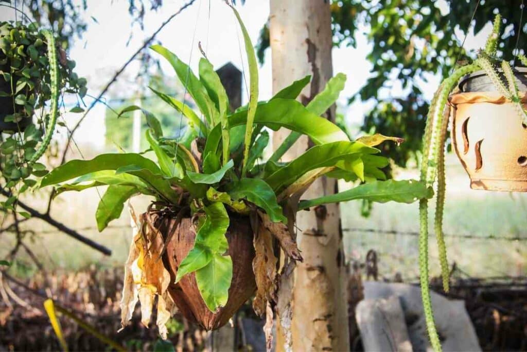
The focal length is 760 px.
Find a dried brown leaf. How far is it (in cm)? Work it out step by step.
Pixel: (146, 275)
Opposite edges: (141, 214), (162, 337)
Span in pixels = √((162 - 141)² + (337 - 214)²) = 125 px
Real span ≈ 21.2 cm
Distance from the camera = focal length × real span / span in pixels = 760 × 21.2 / 125 = 128.9 cm
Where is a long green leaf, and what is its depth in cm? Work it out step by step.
Pixel: (251, 91)
Opposite edges: (232, 6), (245, 174)
Span in pixels = √((245 - 232)² + (174 - 6)²) = 169 px
Real span ≈ 26.3 cm
Distance from the camera = focal length × real span / span in pixels = 760 × 26.3 / 169 = 118.3 cm
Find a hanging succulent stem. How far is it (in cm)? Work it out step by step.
Pixel: (441, 202)
Opposite edges: (444, 291), (446, 107)
Span in pixels = √((446 - 444)² + (291 - 107)²) = 184 px
Real span ≈ 32.7 cm
Distance from the camera = focal length × real span / span in pixels = 760 × 32.7 / 184 = 135.1 cm
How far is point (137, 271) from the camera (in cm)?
128.5
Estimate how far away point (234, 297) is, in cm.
126.6
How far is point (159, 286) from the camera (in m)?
1.301
